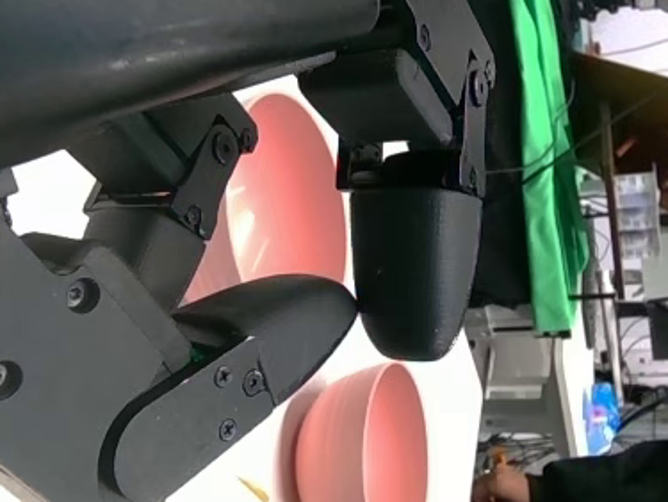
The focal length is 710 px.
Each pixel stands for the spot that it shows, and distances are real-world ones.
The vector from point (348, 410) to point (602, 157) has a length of 85.0 centimeters.
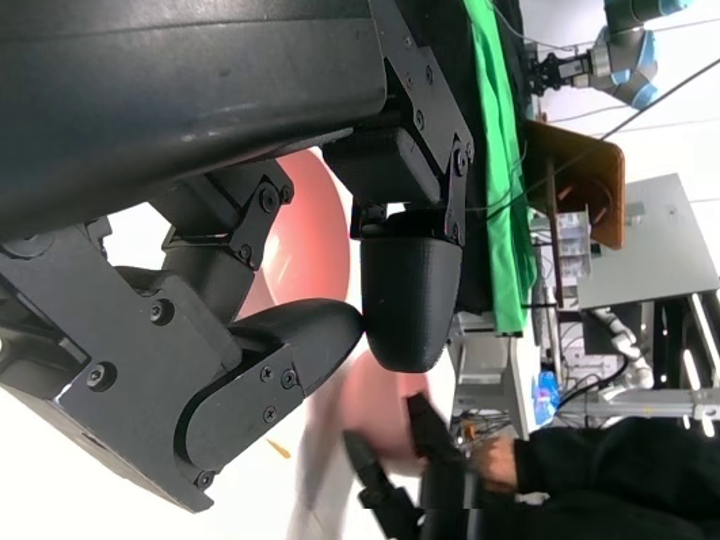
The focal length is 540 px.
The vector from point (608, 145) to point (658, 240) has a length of 58.8 centimeters.
